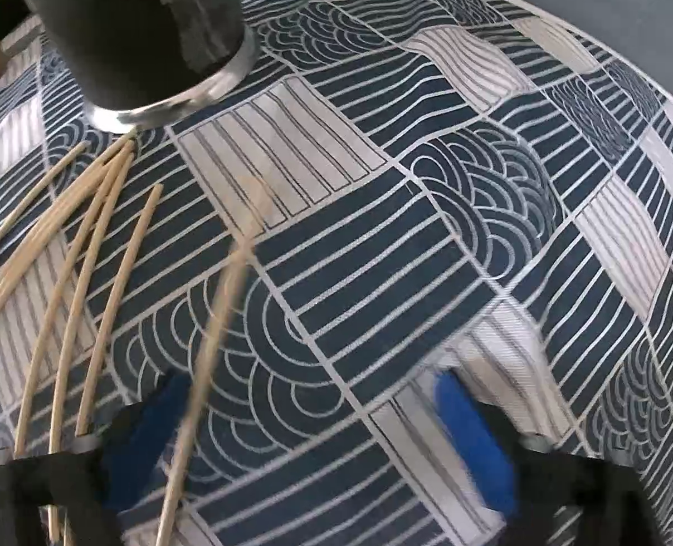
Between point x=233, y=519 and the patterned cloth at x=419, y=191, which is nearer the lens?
point x=233, y=519
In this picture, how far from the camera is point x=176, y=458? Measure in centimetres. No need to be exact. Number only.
10
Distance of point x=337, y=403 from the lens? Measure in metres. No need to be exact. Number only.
0.11
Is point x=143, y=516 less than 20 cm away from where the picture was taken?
Yes.
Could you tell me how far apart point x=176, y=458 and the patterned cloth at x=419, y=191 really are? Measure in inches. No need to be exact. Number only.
6
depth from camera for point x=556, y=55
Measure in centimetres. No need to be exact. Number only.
21
